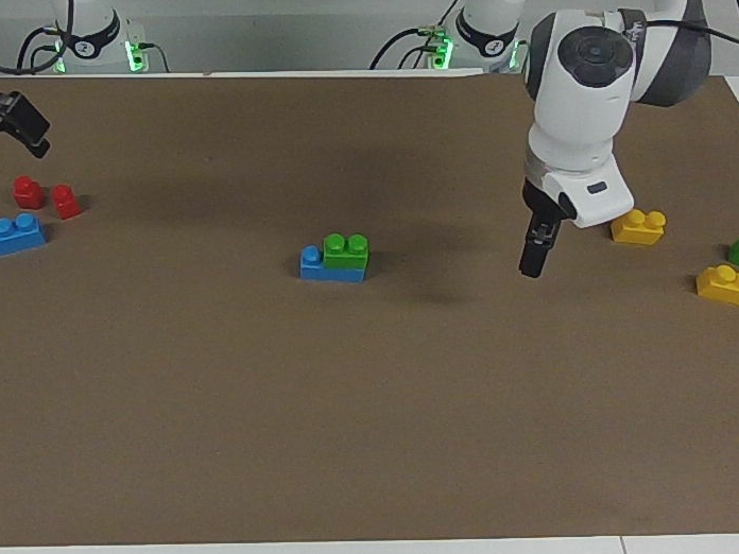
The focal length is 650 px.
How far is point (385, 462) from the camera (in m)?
0.840
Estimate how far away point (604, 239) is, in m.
1.041
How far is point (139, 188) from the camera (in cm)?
108.5
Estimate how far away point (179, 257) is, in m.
1.010
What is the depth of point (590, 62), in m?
0.616
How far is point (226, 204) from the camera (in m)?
1.069
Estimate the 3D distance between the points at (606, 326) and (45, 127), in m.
0.808
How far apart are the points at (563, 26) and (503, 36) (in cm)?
65.0
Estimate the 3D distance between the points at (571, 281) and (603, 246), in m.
0.090
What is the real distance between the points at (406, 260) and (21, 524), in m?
0.628
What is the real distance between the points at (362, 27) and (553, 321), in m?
1.234
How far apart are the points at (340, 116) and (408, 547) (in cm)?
70.5
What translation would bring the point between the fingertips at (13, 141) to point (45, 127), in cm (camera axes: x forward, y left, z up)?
-6.3, -6.2, 0.9
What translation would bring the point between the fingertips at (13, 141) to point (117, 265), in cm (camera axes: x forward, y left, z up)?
22.6, -6.1, -16.9
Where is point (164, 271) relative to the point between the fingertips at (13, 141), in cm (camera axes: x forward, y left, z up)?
22.4, -13.3, -17.7
